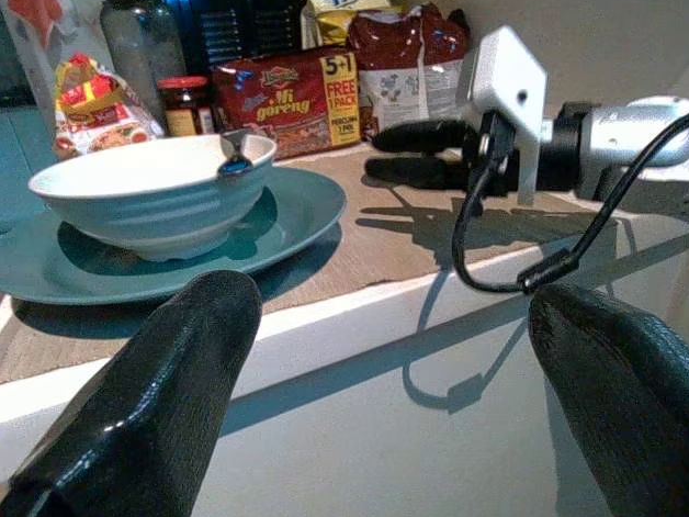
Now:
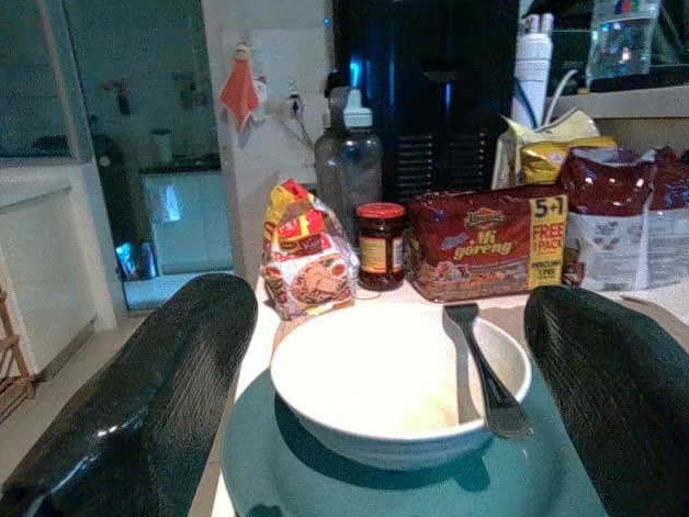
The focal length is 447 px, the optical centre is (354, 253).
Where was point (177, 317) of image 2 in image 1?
on the gripper
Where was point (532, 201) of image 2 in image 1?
[322, 59]
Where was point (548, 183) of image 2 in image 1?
[338, 45]
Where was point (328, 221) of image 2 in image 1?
[121, 90]
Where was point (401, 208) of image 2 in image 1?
[203, 78]
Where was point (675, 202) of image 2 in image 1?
[441, 53]
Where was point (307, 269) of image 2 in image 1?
[103, 138]
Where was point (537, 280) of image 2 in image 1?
[338, 136]
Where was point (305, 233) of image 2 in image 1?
[91, 98]
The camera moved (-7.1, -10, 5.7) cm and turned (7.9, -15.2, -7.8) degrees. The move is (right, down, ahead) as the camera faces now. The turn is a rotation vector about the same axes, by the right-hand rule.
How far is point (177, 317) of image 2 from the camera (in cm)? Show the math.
In image 1: it moves with the camera, so can't triangulate
Estimated depth ≈ 7.5 cm
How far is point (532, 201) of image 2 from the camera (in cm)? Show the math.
In image 1: (322, 59)
Lens distortion: small
With the camera's turn undone = (322, 59) rotated by (-7.9, 15.2, 7.8) degrees = (462, 131)
Disparity in x = 462 - 532 = -70 px
Pixels from centre = 462 - 354 = 108 px
Depth = (focal length × move right - pixels from centre × move ahead) / disparity = (447 × (-7.1) - 108 × 5.7) / (-70) = (-3173.7 - 615.6) / (-70) = -3789.3 / (-70) = 54.1 cm
